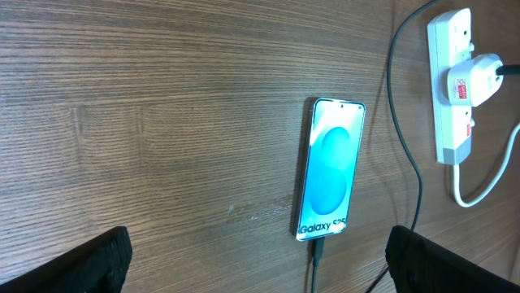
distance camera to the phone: 26 centimetres
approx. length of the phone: 14 centimetres
